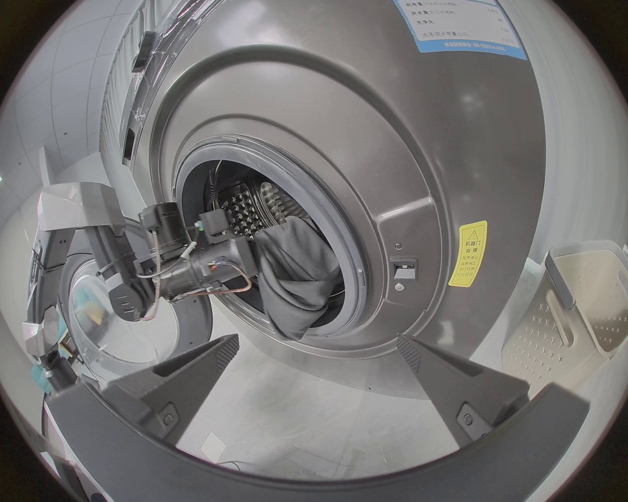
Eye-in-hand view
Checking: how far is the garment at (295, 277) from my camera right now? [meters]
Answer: That's 0.216 m.
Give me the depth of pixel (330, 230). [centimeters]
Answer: Looks like 13.2 cm.
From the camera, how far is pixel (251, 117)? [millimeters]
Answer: 105 mm or so.
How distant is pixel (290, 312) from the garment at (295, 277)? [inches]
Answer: Approximately 1.8 in.
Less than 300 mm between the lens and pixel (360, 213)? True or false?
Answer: True.
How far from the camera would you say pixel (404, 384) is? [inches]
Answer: The camera is 10.4 in from pixel (404, 384).
